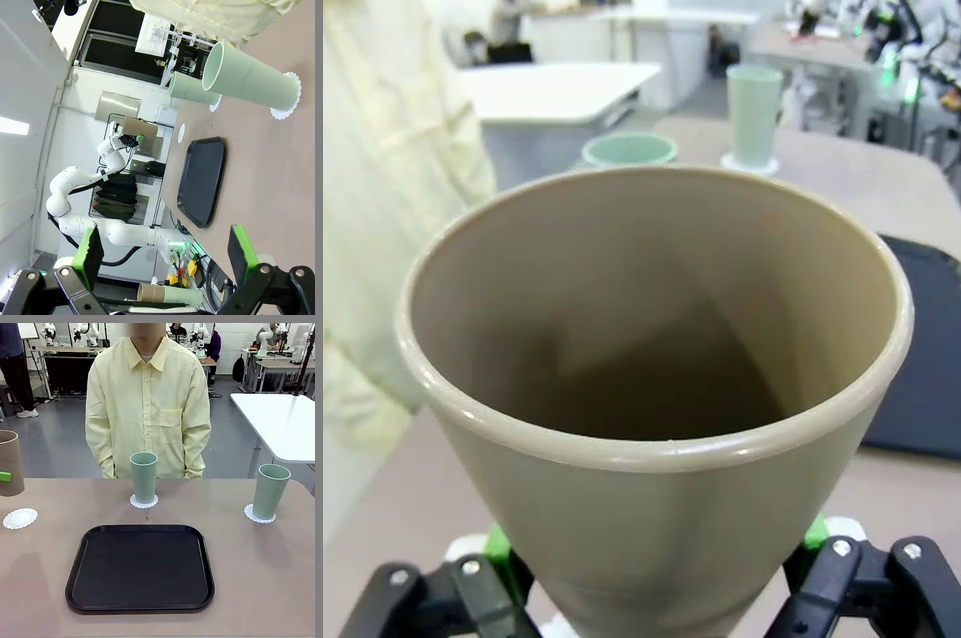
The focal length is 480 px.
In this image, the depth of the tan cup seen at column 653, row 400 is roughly 14.4 centimeters.
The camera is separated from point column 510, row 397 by 11.4 centimeters.
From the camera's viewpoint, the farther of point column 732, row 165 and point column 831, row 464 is point column 732, row 165.
